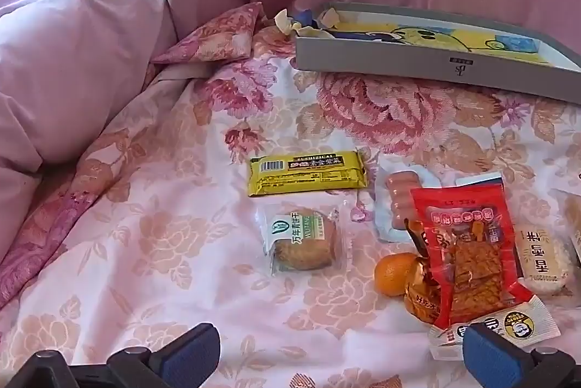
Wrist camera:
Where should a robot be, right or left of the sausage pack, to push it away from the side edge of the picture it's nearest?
right
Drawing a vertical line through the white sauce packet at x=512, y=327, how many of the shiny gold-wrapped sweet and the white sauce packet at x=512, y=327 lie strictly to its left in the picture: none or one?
one
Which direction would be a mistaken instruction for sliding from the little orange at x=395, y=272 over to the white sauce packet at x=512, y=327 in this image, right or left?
left
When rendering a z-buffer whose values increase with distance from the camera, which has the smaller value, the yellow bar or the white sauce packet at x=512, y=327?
the white sauce packet
